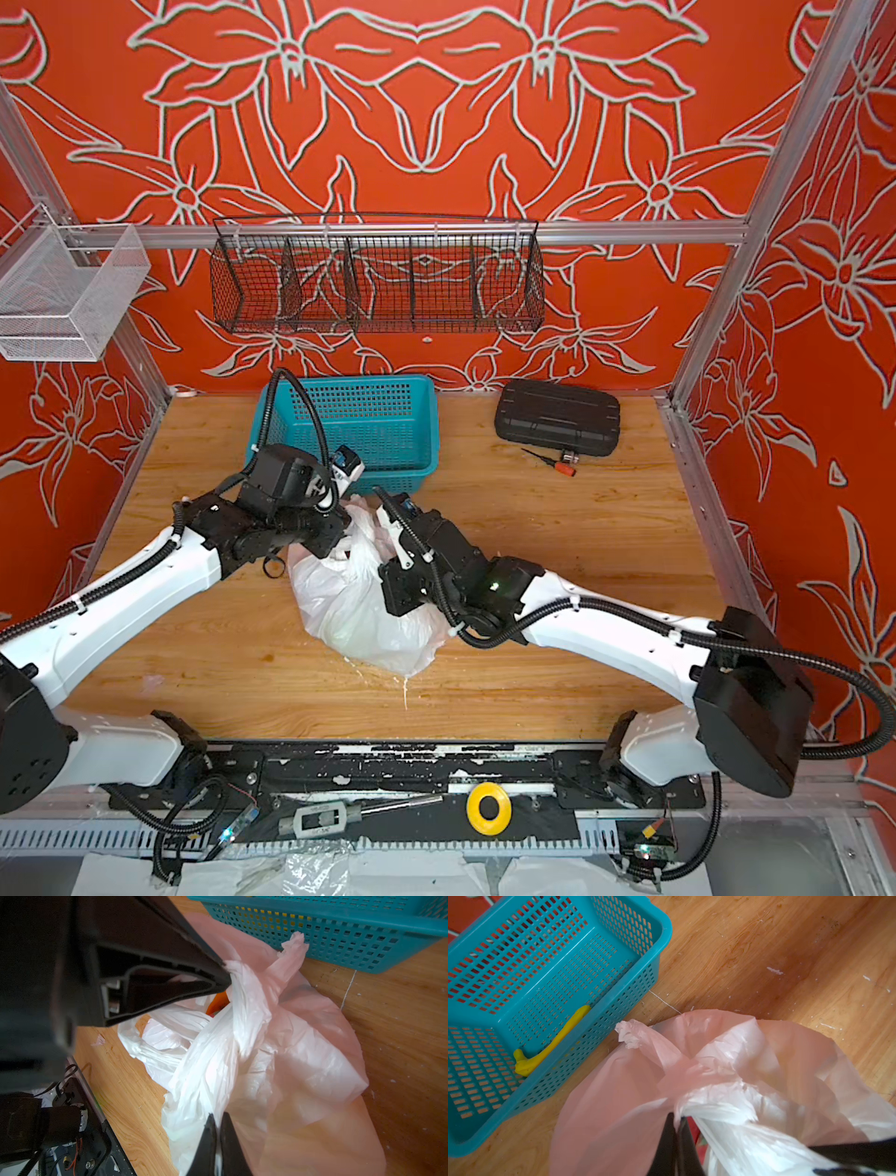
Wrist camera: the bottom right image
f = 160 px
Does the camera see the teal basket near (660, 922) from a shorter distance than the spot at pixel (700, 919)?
Yes.
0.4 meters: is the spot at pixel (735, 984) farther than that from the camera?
No.
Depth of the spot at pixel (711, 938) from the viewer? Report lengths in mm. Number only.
308
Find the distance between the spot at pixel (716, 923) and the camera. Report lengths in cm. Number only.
31.4
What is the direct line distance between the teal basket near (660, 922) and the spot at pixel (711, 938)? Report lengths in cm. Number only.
14.6
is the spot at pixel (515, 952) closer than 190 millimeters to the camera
No.
